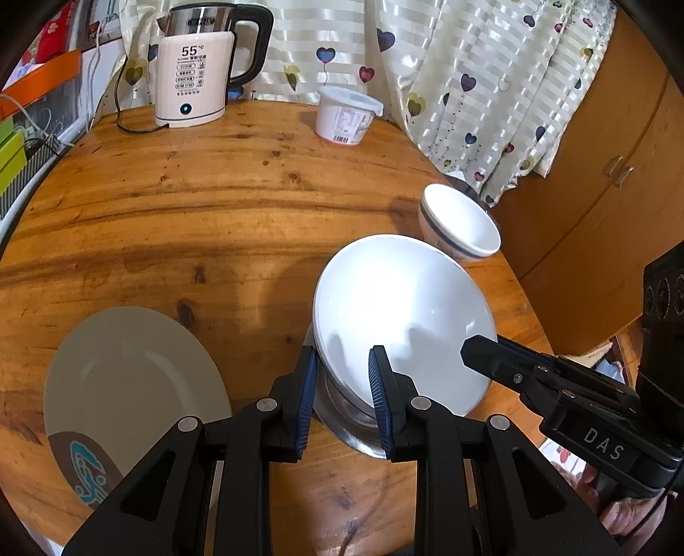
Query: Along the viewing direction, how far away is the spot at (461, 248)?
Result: Roughly 24.9 centimetres
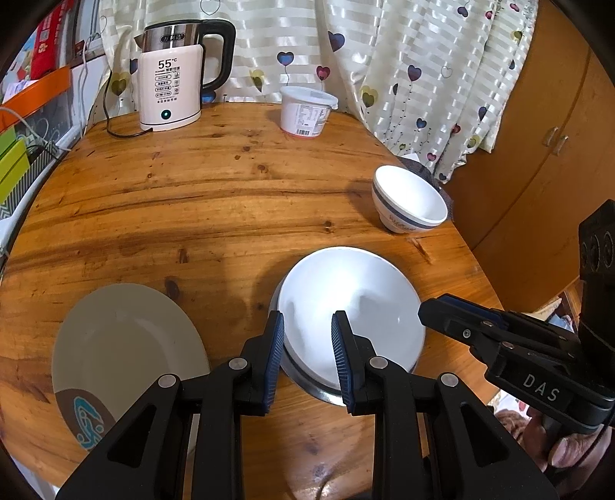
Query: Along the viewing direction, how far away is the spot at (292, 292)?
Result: Roughly 15.0 centimetres
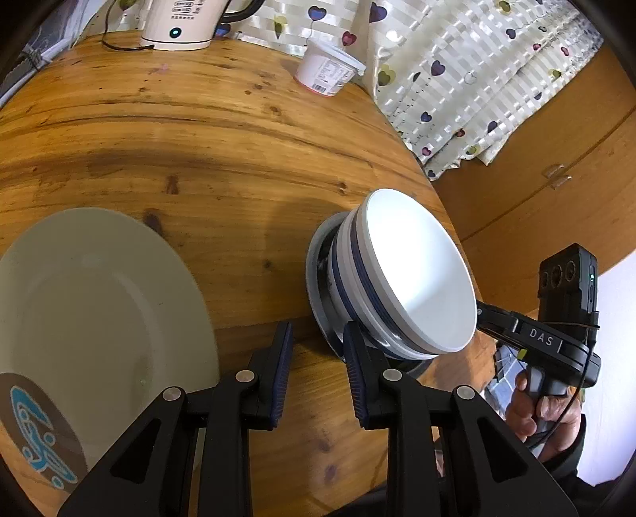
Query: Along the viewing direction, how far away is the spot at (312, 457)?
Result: Roughly 12.3 centimetres
